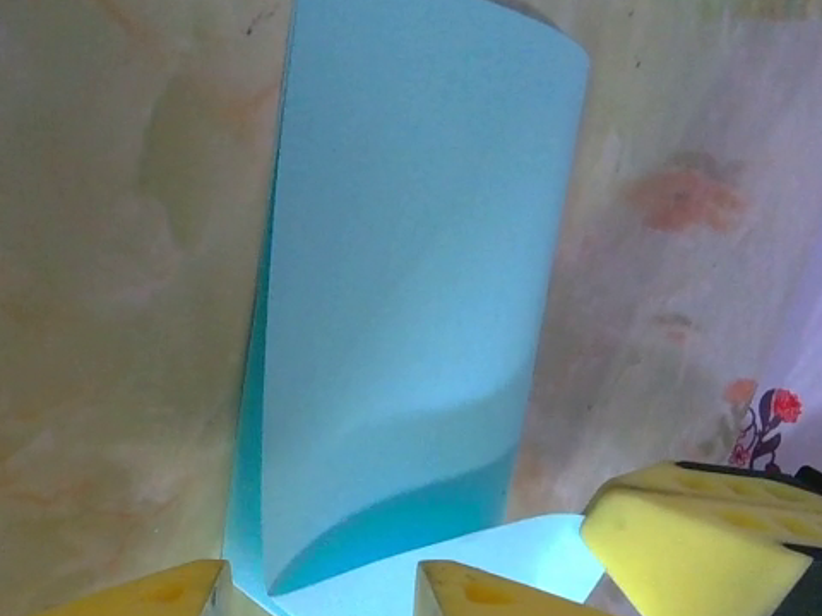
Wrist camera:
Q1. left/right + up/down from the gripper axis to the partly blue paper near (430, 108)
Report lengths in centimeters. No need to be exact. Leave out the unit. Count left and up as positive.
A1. [-2, 5]

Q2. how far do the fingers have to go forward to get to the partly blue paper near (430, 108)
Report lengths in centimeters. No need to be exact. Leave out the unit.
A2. 5

